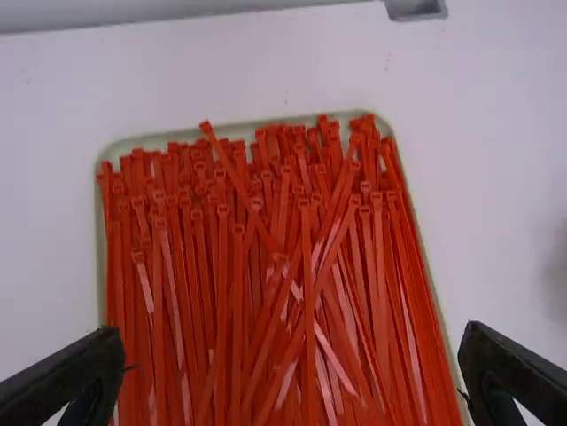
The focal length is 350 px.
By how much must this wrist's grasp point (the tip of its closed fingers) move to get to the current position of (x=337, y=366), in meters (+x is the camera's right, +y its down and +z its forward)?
(0.034, 0.075, 0.155)

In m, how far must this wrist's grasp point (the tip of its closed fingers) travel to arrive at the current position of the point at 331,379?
0.180

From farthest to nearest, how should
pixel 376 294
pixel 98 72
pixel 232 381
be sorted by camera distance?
pixel 98 72, pixel 376 294, pixel 232 381

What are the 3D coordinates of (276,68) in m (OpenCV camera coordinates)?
(-0.014, -0.145, 0.339)

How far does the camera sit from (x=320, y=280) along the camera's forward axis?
0.859 ft

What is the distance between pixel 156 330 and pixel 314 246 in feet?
0.436

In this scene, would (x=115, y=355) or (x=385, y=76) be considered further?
(x=385, y=76)

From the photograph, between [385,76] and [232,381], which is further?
[385,76]

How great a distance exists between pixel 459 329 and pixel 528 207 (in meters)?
0.134

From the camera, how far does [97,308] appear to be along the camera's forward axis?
0.857 feet

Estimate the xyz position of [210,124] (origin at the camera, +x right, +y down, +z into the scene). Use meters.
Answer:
(-0.068, -0.077, 0.290)

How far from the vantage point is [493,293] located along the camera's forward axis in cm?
29.3

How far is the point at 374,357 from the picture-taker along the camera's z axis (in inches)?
10.01

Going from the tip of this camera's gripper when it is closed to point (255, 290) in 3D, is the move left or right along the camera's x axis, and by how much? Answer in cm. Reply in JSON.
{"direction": "left", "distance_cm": 2.7}

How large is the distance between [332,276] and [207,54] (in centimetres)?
24.4

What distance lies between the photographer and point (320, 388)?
253mm

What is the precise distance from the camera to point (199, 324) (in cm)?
25.4

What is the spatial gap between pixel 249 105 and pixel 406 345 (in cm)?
24.9

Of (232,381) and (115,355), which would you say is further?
(232,381)

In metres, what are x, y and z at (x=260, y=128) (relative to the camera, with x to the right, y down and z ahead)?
(-0.028, -0.078, 0.308)

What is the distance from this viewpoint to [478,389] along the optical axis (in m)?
0.086

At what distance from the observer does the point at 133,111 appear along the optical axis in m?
0.316

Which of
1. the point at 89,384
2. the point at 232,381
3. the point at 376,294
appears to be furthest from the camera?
the point at 376,294

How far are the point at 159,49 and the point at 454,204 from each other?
317mm

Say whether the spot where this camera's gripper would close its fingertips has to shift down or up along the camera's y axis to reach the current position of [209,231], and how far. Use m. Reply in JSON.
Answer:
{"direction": "up", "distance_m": 0.023}

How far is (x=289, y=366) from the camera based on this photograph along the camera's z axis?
0.249m

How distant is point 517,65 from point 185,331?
1.352ft
